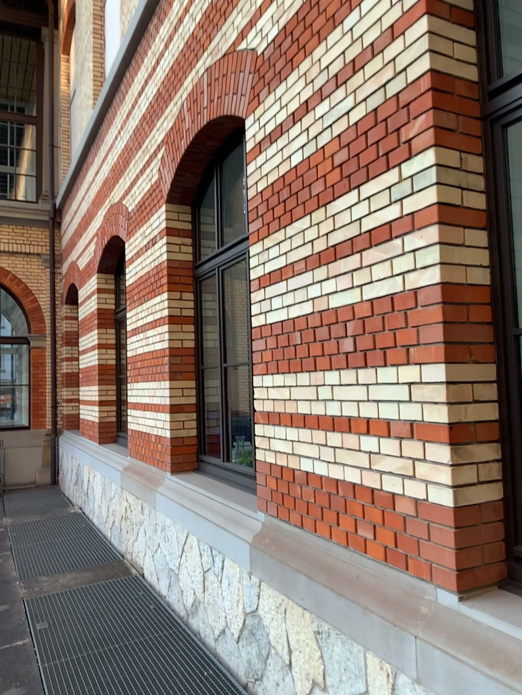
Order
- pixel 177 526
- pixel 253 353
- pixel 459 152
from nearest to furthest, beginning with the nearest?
pixel 459 152
pixel 253 353
pixel 177 526

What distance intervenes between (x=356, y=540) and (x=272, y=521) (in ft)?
2.32

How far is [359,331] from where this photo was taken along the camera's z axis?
2.43 meters

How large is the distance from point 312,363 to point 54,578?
11.7ft

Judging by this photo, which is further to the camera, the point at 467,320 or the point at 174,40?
the point at 174,40

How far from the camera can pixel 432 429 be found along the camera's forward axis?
2.07 metres

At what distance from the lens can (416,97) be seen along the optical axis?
216 centimetres

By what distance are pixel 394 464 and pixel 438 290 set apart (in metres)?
0.69

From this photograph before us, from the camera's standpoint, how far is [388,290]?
229 centimetres

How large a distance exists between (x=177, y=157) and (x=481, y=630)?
401cm

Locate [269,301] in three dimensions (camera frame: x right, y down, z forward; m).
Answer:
(0.05, -0.21, 3.18)

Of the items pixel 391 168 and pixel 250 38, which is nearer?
pixel 391 168

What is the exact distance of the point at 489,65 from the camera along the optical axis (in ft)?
7.11

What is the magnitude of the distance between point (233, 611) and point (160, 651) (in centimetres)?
57

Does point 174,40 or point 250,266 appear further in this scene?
point 174,40

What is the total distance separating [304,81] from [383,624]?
8.05 ft

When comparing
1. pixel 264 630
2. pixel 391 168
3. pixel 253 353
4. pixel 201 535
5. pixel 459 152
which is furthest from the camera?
pixel 201 535

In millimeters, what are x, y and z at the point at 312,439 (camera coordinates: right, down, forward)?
(253, 479, 2756)

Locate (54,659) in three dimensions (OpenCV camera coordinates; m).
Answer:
(-1.26, 1.96, 3.52)

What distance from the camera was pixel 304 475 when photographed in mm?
2830

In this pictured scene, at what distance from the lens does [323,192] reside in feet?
8.85

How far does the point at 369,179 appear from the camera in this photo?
7.84 feet

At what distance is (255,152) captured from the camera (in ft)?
11.1
